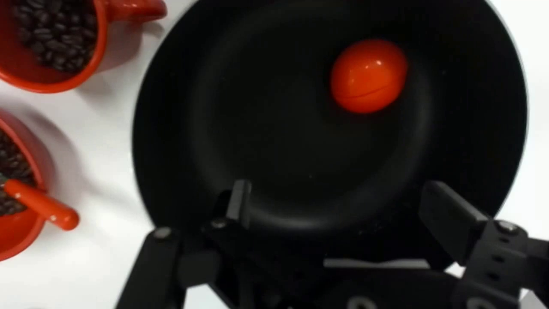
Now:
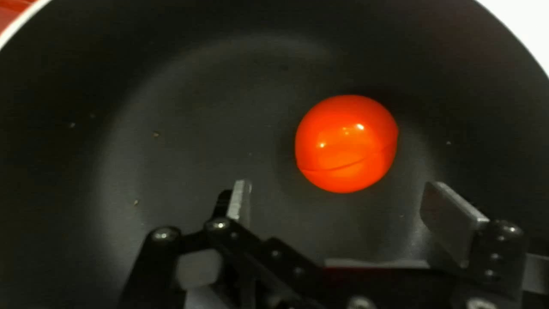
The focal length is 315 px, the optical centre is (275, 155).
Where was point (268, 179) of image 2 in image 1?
[310, 109]
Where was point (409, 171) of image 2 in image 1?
[414, 92]
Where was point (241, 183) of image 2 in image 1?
on the gripper
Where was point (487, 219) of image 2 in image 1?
on the gripper
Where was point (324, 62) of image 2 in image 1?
[348, 15]
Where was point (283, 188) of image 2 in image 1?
[321, 115]
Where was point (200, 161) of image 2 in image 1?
[259, 101]
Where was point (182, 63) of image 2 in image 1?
[242, 27]
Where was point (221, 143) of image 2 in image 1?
[273, 85]
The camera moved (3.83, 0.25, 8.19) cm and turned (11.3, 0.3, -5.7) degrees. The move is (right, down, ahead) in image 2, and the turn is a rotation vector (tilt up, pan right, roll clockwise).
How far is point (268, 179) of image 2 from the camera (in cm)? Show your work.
Same point in image 1: (310, 109)
Lens distortion: small
Corrected for the turn = (310, 109) rotated by (-11.3, -0.3, 5.7) degrees = (309, 175)
Disparity in x = 309 - 268 = 41 px
Pixels from centre = 309 - 275 = 34 px
Depth = (focal length × move right - pixels from centre × move ahead) / disparity = (315 × 3.83 - 34 × 8.19) / 41 = (1206.45 - 278.46) / 41 = 927.99 / 41 = 22.6 cm
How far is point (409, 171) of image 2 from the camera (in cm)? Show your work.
Same point in image 1: (414, 92)
Lens distortion: small
Corrected for the turn = (414, 92) rotated by (-11.3, -0.3, 5.7) degrees = (412, 169)
Disparity in x = 412 - 409 = 3 px, too small to triangulate
Depth by eye ≈ 21.4 cm
